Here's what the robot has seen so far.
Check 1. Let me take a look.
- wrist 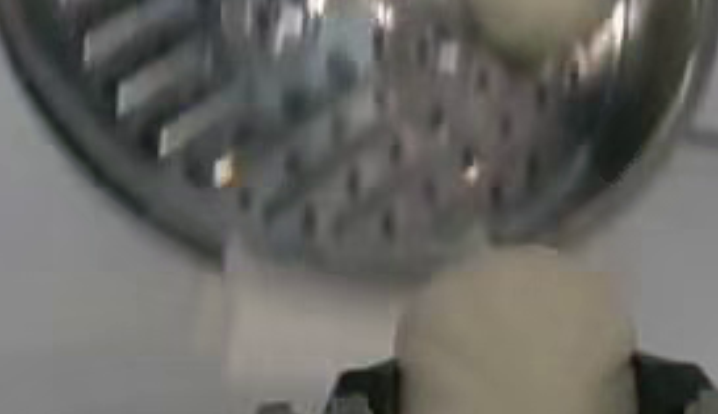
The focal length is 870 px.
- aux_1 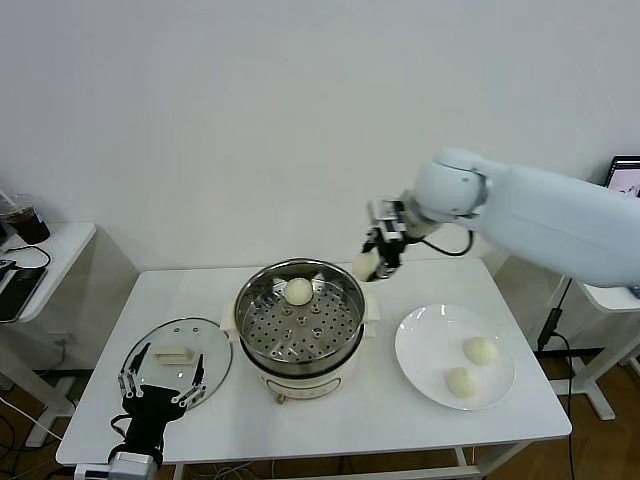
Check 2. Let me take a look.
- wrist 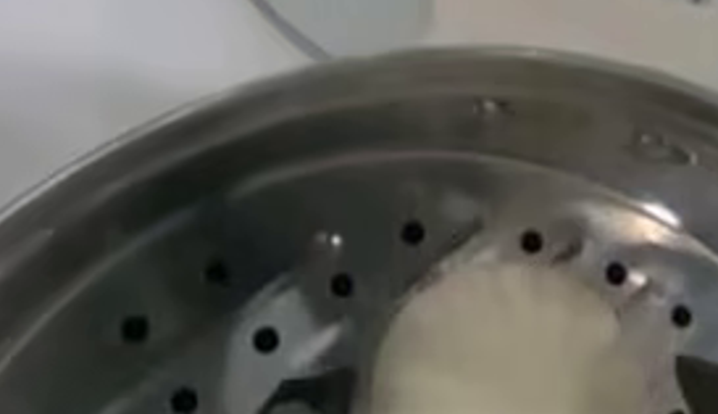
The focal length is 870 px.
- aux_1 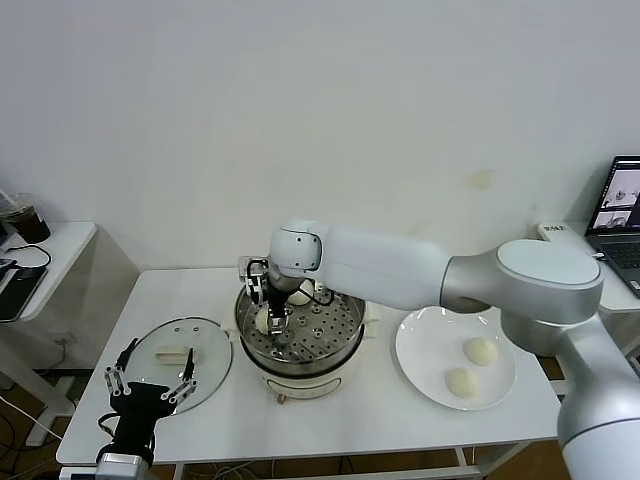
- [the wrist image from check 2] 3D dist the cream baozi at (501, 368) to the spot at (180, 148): 10 cm
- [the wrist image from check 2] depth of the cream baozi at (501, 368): 23 cm
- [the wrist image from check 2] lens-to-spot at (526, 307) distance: 23 cm
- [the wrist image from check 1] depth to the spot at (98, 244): 49 cm
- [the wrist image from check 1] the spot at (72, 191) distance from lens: 49 cm
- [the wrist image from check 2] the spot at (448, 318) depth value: 23 cm
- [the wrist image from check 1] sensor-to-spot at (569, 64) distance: 39 cm
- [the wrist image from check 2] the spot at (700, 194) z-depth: 22 cm
